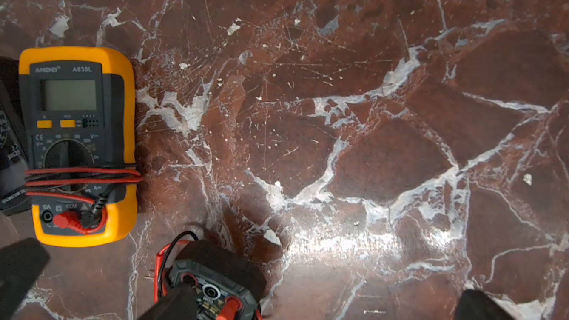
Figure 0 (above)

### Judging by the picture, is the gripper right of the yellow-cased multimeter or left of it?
right

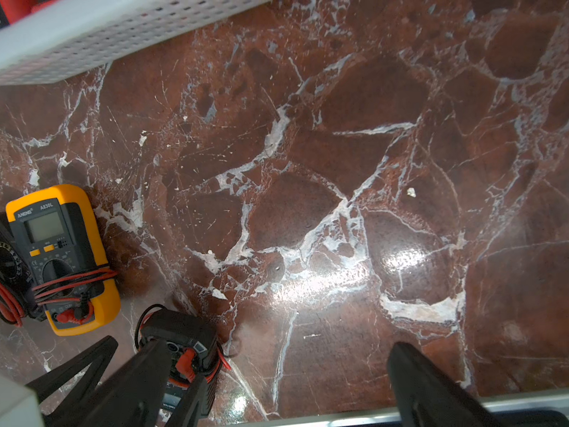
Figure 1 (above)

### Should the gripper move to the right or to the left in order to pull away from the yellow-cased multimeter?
right

